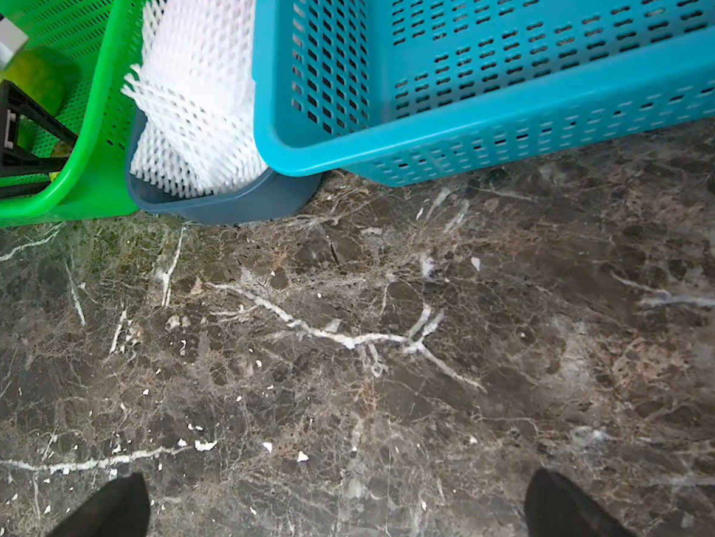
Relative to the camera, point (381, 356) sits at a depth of 27 centimetres.
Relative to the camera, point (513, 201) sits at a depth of 26 centimetres.
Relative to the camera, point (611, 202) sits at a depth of 24 centimetres.
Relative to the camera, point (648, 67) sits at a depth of 15 centimetres.
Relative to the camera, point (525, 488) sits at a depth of 22 centimetres.
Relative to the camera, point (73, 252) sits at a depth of 43 centimetres.
